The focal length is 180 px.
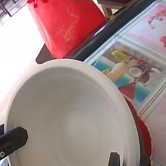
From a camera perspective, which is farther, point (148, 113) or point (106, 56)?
point (106, 56)

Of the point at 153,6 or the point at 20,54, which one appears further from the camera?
the point at 20,54

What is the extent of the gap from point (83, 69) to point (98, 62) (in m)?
0.198

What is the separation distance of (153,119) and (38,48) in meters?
1.667

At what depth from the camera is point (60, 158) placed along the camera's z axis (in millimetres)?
162

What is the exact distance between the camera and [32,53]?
1746mm

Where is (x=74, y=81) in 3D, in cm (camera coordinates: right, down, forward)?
(-0.7, -0.1, 14.4)

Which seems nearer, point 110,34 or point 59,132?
point 59,132

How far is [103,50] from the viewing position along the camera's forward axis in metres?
0.332

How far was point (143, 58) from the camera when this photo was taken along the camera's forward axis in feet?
0.942

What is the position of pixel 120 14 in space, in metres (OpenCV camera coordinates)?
(0.076, -0.155, 0.371)

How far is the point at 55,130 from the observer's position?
170 mm

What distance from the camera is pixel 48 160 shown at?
161mm

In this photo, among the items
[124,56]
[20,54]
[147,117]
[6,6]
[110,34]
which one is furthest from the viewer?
[6,6]

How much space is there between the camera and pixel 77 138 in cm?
16.0

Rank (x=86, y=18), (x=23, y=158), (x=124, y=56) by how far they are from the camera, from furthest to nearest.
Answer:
(x=86, y=18) → (x=124, y=56) → (x=23, y=158)

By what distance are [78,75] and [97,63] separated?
189 millimetres

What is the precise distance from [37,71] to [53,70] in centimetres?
1.6

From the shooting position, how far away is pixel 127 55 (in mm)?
304

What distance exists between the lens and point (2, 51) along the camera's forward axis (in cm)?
210.2

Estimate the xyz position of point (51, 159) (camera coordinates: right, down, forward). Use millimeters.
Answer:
(-34, 73, 162)

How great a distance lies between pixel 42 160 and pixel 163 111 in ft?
0.565

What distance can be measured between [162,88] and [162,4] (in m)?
0.229
